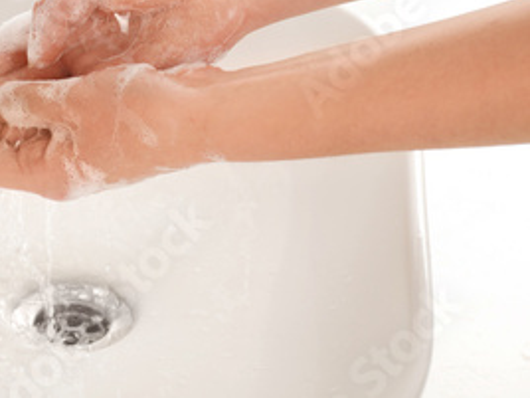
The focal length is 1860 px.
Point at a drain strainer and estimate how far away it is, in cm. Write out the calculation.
Location: (74, 315)
Edge pixels: (12, 313), (131, 319)
Apparent span = √((131 - 12)² + (319 - 313)²) = 119 px
True span ≈ 6.6 cm
Distance = focal length × true span / apparent span = 1860 × 6.6 / 119 = 103.2 cm
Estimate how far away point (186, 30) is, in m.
1.088
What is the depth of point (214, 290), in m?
1.041
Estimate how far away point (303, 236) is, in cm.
106.4
